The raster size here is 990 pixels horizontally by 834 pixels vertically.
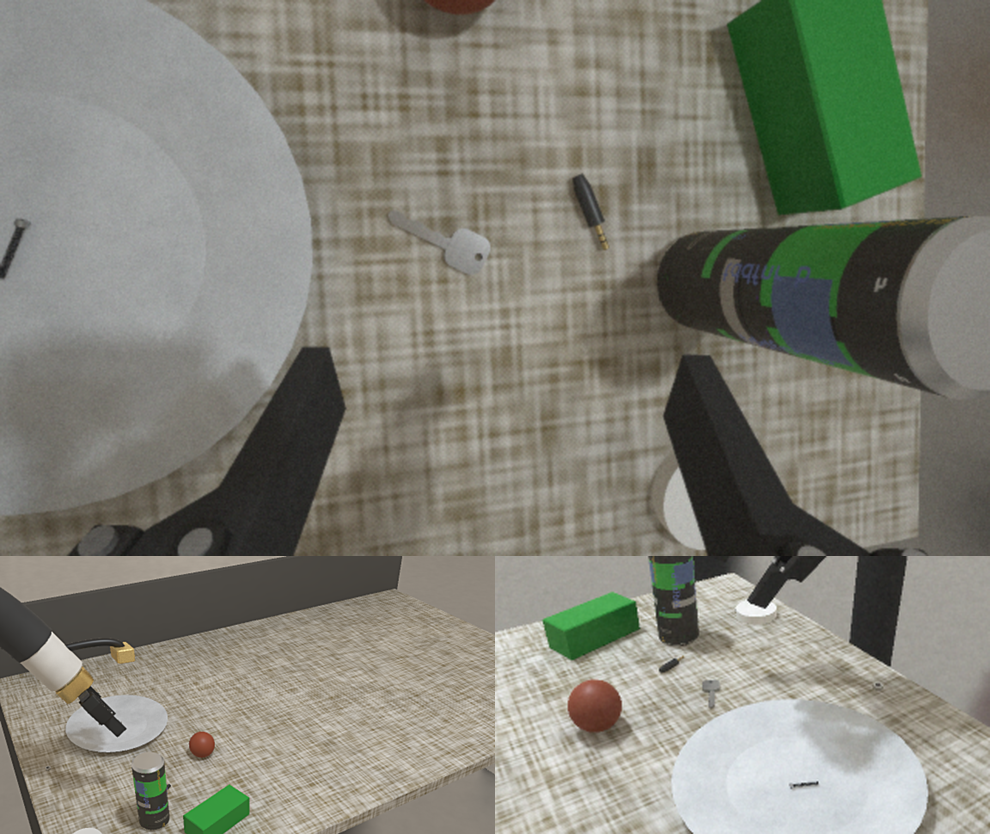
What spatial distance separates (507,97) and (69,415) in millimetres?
239

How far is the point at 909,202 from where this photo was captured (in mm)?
289

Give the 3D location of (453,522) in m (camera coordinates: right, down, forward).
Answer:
(-0.022, 0.126, 0.243)

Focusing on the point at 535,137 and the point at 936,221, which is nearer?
the point at 936,221

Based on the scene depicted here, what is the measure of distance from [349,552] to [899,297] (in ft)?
0.809

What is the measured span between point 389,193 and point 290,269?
0.057 meters

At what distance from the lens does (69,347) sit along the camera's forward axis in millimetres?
201

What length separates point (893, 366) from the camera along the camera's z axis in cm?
13.9

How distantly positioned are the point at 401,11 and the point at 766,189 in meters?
0.216

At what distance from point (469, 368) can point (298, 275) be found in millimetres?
93

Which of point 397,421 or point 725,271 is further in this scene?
point 397,421

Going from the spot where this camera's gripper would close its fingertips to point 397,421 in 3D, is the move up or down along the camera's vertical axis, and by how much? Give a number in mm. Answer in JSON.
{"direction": "down", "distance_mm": 45}

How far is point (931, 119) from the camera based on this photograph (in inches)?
47.87

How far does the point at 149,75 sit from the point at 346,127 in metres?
0.079

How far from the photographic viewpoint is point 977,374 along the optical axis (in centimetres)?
13.2

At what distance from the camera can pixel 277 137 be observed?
0.201 metres

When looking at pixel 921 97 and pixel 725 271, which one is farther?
pixel 921 97

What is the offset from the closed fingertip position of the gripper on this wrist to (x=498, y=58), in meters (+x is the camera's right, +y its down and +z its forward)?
(0.000, -0.134, 0.118)

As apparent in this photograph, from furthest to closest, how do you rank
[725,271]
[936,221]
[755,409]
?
1. [755,409]
2. [725,271]
3. [936,221]

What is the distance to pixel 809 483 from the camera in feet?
0.941

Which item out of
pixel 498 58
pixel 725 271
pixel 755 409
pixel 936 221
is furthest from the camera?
pixel 755 409

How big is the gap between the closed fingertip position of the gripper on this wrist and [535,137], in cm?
15.9

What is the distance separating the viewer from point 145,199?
20.3 centimetres

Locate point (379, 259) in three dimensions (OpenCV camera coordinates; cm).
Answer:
(-5.5, -0.9, 22.8)

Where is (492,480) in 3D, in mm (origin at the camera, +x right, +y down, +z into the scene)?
(-1, 105, 246)

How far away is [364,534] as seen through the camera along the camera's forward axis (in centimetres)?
23.5
